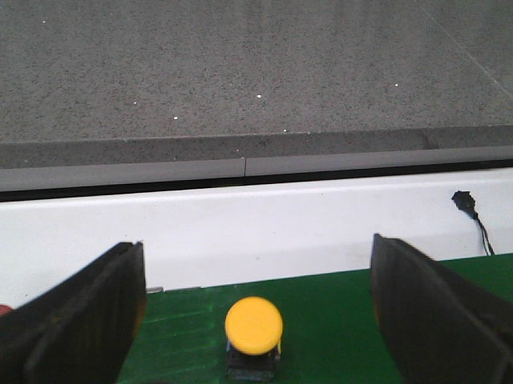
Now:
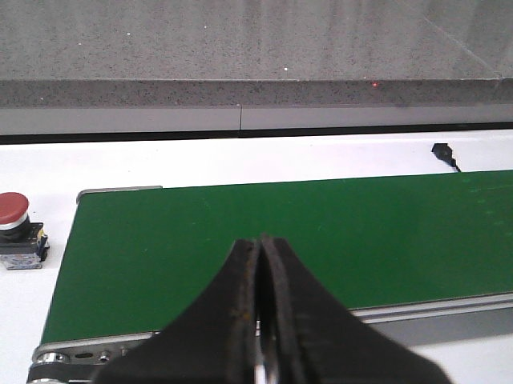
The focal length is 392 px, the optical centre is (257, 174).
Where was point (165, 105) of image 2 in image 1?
[162, 161]
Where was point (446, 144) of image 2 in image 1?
[468, 193]
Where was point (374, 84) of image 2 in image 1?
[392, 134]
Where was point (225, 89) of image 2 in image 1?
[228, 144]
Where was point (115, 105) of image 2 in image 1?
[107, 163]
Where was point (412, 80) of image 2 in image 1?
[434, 128]
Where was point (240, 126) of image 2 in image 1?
[245, 173]
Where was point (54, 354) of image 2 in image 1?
out of view
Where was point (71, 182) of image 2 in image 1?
[62, 256]
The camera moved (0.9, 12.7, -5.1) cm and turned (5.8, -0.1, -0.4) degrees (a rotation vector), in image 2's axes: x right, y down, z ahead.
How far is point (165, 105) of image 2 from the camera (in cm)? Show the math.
Same point in image 1: (162, 161)
Lens distortion: small
Without the rotation = (162, 161) rotated by (-5.8, 0.1, 0.4) degrees = (163, 200)
Shift in y = 200 - 105 = 95 px
Pixels from centre = 200 - 174 = 26 px
Depth = (focal length * move down - pixels from centre * move ahead) / shift = (392 * 12.7 - 26 * (-5.1)) / 95 = (4978.4 - (-132.6)) / 95 = 5111 / 95 = 53.8 cm
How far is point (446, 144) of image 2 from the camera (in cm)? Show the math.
Same point in image 1: (468, 193)
Lens distortion: small
Without the rotation = (468, 193) rotated by (-5.8, 0.1, 0.4) degrees = (471, 235)
Shift in y = 235 - 144 = 91 px
Pixels from centre = 235 - 174 = 61 px
Depth = (focal length * move down - pixels from centre * move ahead) / shift = (392 * 12.7 - 61 * (-5.1)) / 91 = (4978.4 - (-311.1)) / 91 = 5289.5 / 91 = 58.1 cm
